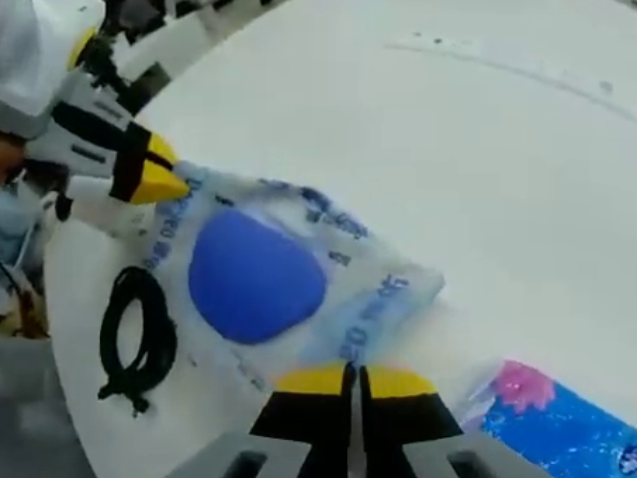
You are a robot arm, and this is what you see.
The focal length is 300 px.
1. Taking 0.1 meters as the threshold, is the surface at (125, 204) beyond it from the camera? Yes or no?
yes
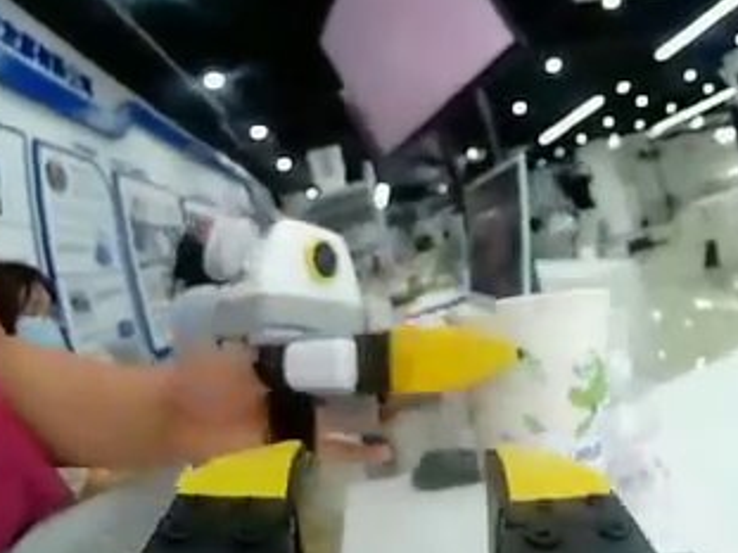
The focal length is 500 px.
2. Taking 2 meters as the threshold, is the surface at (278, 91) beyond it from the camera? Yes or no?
yes
